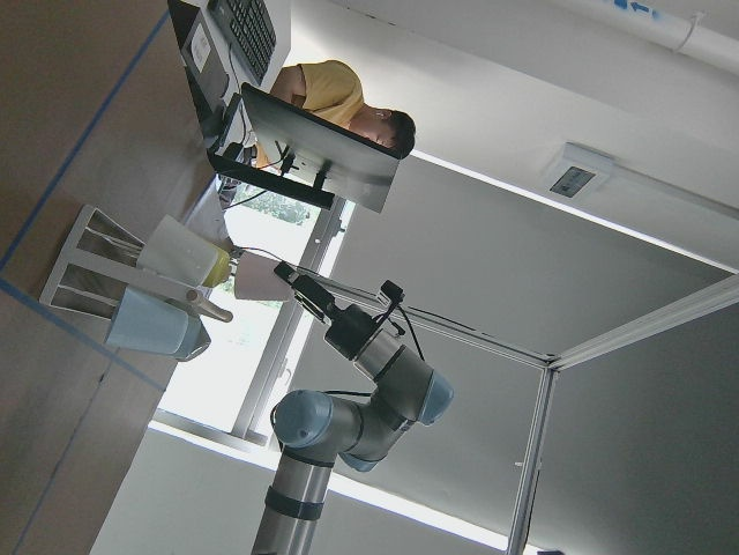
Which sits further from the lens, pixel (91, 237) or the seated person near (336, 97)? Looks like the seated person near (336, 97).
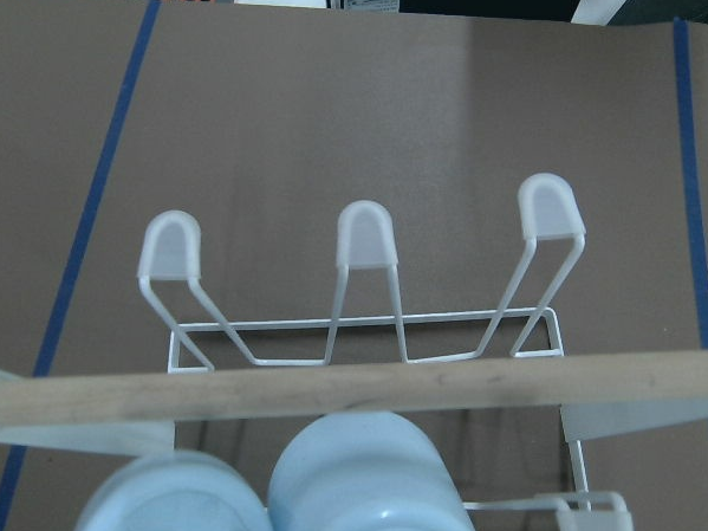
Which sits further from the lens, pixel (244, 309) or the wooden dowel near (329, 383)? Looks like pixel (244, 309).
